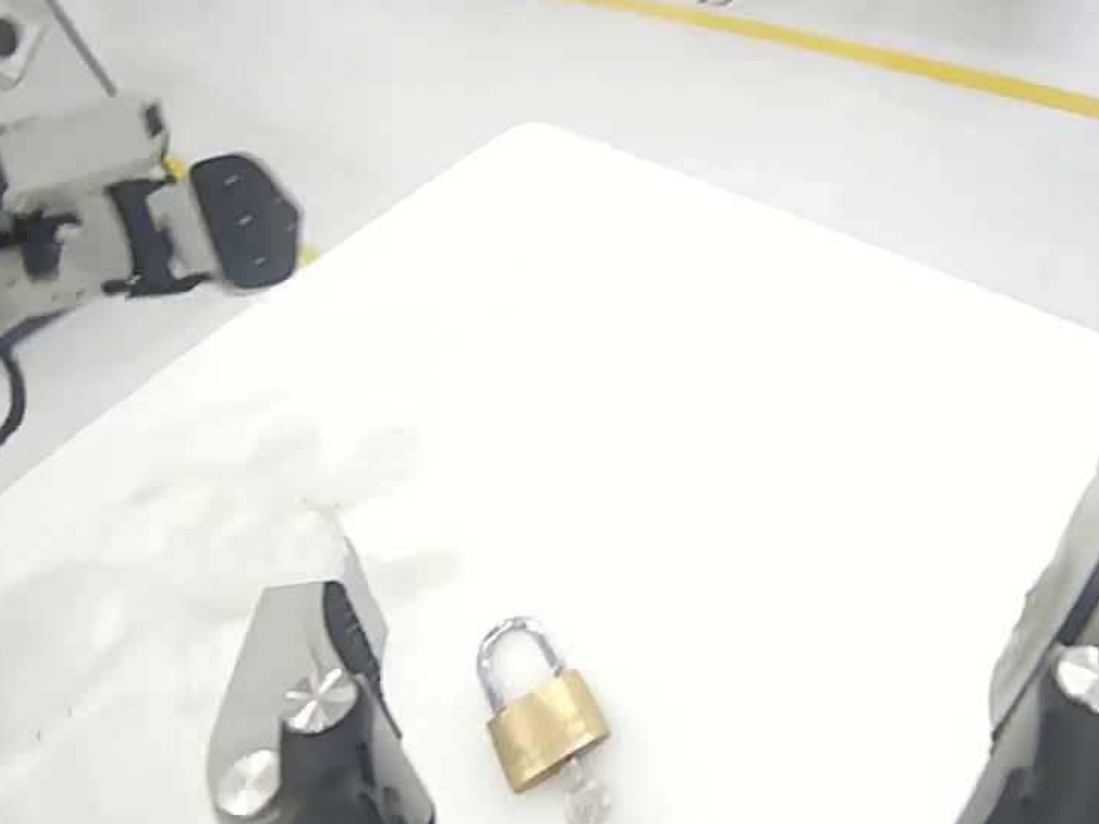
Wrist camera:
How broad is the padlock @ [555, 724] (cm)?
4 centimetres.
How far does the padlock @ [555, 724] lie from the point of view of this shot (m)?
0.31 metres.
